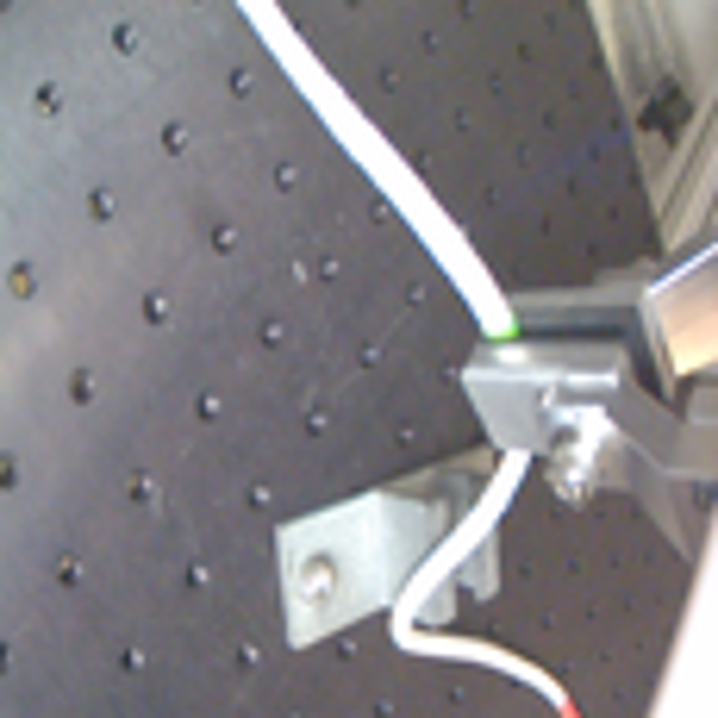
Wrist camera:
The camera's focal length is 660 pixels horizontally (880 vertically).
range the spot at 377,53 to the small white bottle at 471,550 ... not visible
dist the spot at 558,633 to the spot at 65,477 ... 202 mm
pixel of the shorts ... not in frame
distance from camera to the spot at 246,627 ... 180 mm
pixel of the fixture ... 371,552
